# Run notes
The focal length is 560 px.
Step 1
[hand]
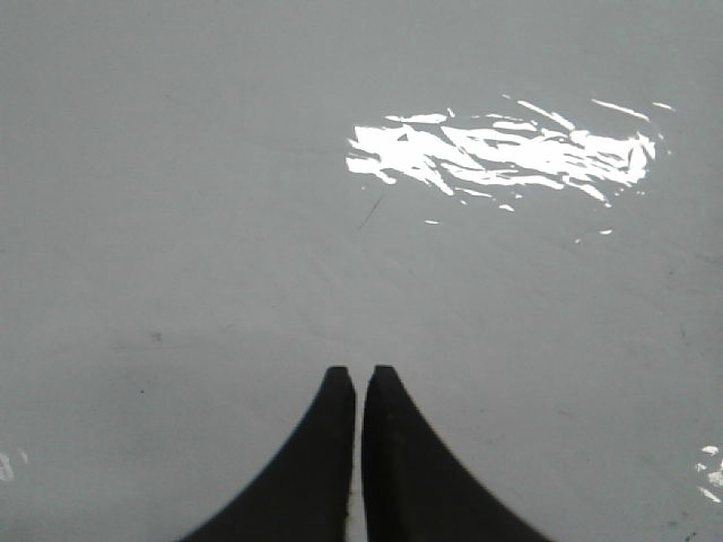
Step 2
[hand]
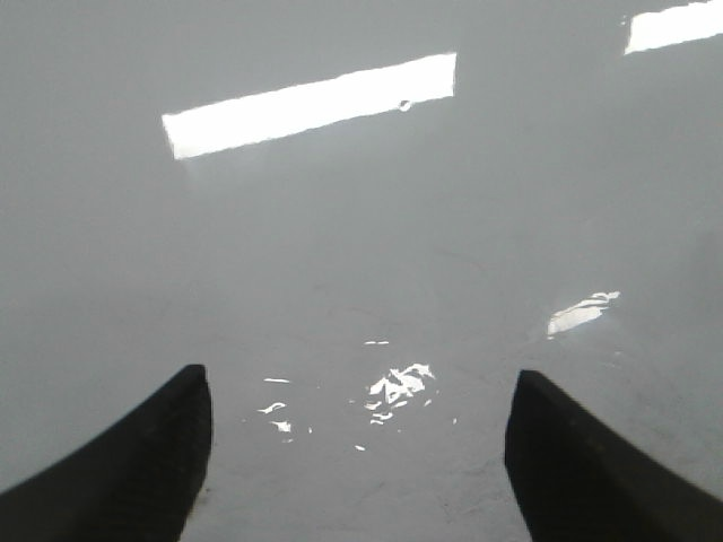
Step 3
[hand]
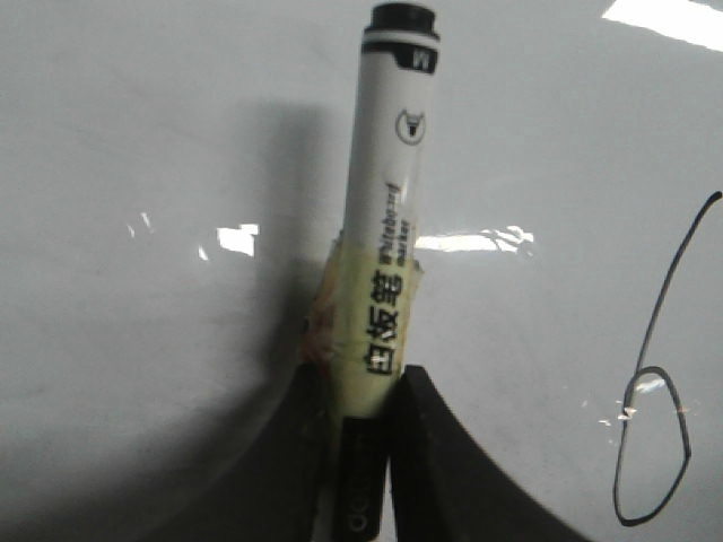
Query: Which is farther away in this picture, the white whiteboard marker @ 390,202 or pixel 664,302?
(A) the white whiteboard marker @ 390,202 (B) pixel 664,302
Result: B
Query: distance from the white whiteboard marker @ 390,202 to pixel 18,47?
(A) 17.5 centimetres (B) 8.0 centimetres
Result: B
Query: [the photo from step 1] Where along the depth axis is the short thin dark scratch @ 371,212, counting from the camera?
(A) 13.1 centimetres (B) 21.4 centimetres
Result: B
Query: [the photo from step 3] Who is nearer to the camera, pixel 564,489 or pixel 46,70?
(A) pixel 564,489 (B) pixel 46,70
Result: B
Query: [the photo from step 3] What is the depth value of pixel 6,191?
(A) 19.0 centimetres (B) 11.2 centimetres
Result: B
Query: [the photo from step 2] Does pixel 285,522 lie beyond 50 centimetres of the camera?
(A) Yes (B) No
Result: B
